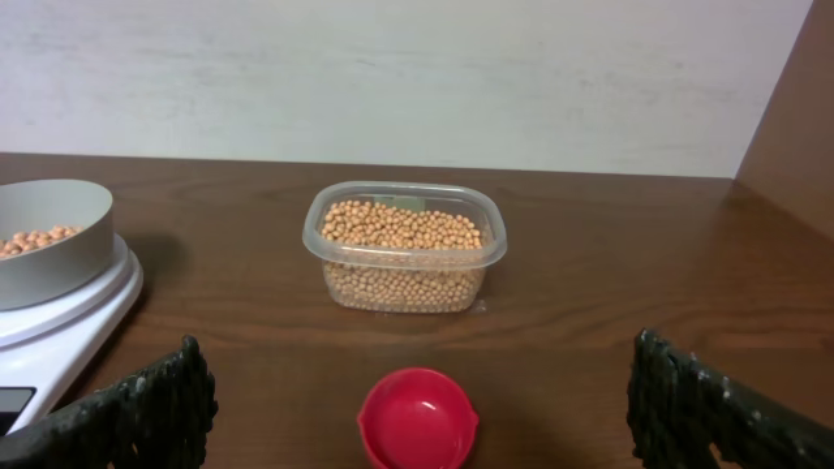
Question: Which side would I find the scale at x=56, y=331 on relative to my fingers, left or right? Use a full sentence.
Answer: With respect to the fingers, the scale is located on the left.

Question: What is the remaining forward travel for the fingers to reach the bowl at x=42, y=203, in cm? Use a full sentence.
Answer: Looking down the gripper's axis, the fingertips are behind the bowl at x=42, y=203 by 24.1 cm.

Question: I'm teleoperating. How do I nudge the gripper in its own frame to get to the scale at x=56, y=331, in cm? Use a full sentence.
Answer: The TCP reaches the scale at x=56, y=331 after a tool-frame translation of 24.5 cm left, 11.0 cm down and 15.9 cm forward.

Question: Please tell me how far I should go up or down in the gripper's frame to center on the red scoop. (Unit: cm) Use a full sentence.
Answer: The up/down move of the end effector in its own frame that lines it up with the red scoop is 13.5 cm down.

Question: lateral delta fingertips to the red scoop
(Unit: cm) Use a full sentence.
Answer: In the left-right direction, the red scoop is displaced from the claw by 0.3 cm right.

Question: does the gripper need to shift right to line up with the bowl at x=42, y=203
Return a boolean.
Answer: false

